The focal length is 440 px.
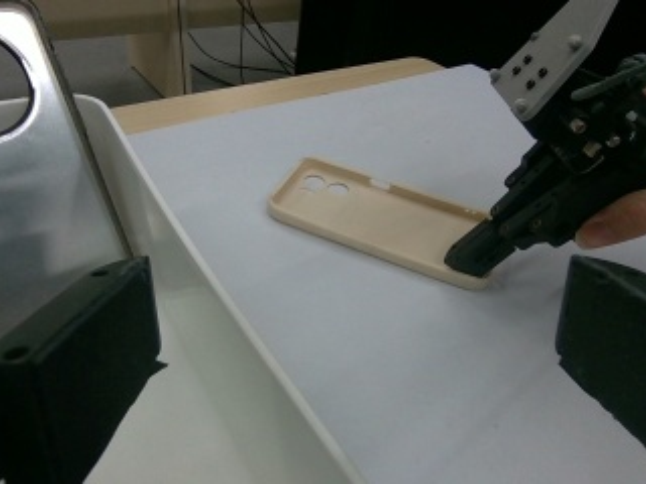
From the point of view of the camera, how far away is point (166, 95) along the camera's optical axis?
5.925 feet

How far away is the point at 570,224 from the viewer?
23.3 centimetres

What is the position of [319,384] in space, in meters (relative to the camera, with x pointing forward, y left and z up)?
(0.230, 0.002, -0.075)

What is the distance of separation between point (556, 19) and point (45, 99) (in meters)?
0.255

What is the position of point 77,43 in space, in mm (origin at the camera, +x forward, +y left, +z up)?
(2129, 1201, 974)

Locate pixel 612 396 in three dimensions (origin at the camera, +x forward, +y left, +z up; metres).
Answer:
(0.079, -0.053, -0.028)

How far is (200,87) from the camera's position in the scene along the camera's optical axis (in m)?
1.856

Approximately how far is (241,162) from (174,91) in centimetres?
153.8

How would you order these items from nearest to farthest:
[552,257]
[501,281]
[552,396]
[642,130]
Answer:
[642,130], [552,396], [501,281], [552,257]

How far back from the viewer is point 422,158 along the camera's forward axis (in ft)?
1.385

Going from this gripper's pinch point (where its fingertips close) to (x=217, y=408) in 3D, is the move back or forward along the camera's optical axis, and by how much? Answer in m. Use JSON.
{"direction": "forward", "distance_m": 0.095}

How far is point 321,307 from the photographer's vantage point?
26.9 centimetres

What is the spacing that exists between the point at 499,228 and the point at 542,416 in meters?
0.109

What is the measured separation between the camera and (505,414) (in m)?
0.232

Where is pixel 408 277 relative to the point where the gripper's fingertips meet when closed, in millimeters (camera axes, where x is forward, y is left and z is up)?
(186, -49, -17)

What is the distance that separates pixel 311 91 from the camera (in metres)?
0.551

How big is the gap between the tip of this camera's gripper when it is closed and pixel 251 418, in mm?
84

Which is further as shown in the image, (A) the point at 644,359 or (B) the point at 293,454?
(B) the point at 293,454

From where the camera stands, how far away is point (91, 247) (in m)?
0.230

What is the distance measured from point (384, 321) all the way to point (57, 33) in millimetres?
1588

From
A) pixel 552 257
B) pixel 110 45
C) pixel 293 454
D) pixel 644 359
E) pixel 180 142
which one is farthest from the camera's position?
pixel 110 45

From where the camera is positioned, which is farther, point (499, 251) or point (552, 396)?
point (499, 251)

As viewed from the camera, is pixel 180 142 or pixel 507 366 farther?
pixel 180 142

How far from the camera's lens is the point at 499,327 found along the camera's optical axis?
27.7 cm

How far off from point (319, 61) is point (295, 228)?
1.376 metres

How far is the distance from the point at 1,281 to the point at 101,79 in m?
1.985

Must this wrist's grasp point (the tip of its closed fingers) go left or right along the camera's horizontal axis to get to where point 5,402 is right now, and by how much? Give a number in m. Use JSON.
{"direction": "left", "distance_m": 0.053}
